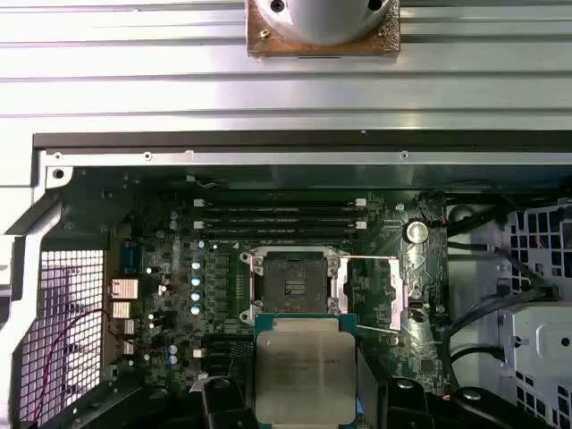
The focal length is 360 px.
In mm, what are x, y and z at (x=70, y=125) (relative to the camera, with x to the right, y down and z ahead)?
(-218, -94, 357)

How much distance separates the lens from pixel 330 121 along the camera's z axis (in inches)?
13.99

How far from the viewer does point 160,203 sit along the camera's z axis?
1.110 ft

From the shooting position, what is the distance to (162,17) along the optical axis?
36.7 cm

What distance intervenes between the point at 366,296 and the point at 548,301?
13.8 cm

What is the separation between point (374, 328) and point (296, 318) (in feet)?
0.60

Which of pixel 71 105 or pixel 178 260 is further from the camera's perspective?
pixel 71 105

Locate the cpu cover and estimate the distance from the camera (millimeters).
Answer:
(372, 288), 329 millimeters

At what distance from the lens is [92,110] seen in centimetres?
35.9

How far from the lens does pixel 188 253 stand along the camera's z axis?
335 mm

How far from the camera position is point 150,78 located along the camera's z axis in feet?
1.19

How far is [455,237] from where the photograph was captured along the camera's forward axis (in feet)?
1.14

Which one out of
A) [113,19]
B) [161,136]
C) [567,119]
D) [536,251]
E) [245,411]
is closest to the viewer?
[245,411]

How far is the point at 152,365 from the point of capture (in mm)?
326

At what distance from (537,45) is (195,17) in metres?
0.35

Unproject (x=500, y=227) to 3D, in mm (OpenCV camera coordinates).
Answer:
(212, 9, 345)

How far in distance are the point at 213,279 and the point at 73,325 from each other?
117mm

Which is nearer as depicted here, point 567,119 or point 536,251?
point 536,251
